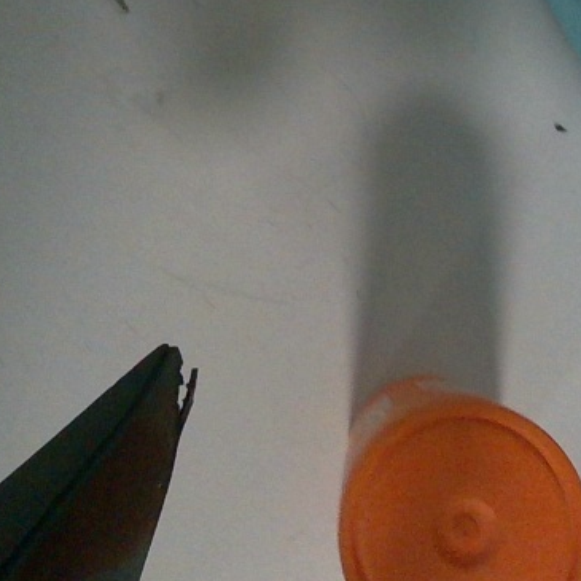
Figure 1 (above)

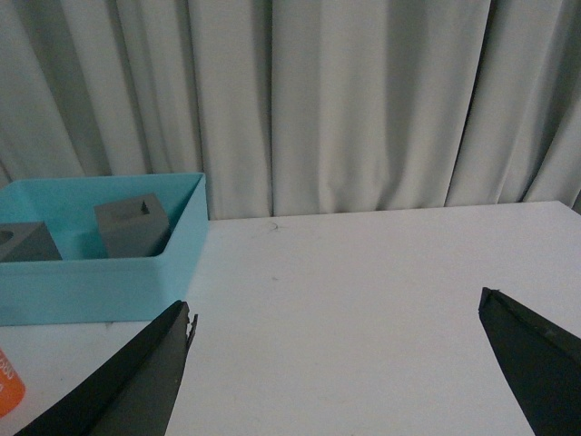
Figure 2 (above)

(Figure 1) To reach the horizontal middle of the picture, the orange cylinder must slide left.
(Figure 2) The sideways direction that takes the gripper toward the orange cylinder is left.
